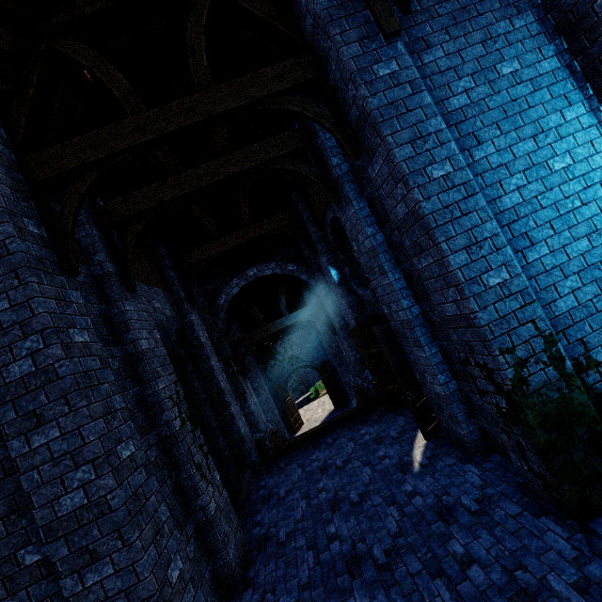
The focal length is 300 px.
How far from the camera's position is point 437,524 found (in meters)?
4.29

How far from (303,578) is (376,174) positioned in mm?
5988

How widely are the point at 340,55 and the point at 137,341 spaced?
524cm

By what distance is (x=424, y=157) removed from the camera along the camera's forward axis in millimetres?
3748

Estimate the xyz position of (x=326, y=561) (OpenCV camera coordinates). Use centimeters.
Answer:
(39, 393, 455)

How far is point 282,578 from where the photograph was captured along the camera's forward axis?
15.1 feet

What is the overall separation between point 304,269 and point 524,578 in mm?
10489

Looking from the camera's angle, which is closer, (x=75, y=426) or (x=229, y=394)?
(x=75, y=426)

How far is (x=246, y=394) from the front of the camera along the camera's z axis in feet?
38.8

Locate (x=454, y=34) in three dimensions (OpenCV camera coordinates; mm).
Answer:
(2191, -3800, 4289)

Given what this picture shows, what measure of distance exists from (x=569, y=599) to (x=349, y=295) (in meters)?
7.23

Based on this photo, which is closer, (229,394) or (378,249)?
(378,249)

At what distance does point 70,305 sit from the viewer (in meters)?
3.78

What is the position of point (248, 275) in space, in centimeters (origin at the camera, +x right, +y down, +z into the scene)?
(-214, -106, 1234)

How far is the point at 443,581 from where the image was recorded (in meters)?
3.50

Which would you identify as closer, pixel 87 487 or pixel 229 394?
pixel 87 487

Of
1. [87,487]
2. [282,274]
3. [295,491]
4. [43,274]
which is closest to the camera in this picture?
[87,487]

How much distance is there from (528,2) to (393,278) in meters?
4.44

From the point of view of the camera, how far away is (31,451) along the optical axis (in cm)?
313

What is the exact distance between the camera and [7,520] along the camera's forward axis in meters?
3.31

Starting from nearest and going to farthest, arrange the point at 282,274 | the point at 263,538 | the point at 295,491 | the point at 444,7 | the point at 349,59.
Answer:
1. the point at 349,59
2. the point at 444,7
3. the point at 263,538
4. the point at 295,491
5. the point at 282,274

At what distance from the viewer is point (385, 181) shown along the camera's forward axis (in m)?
4.17

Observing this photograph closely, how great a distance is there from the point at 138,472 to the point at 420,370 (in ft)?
16.2
